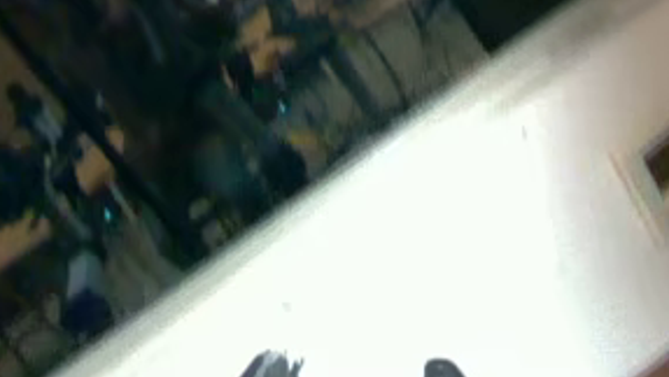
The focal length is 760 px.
sensor-to-pixel (x=78, y=108) distance:
68.4 cm.
3D distance between pixel (x=243, y=105) and pixel (x=602, y=33):
34.8 cm.
Euclidean distance pixel (x=155, y=282) to pixel (x=78, y=108):
18.7 cm.
pixel (x=283, y=268) depth:
72.1 cm.
camera range to pixel (x=660, y=112):
74.3 cm.
pixel (x=243, y=105) depth (from camera):
70.8 cm.
pixel (x=215, y=205) camera depth:
73.9 cm.
camera depth of pixel (x=602, y=33):
70.3 cm.
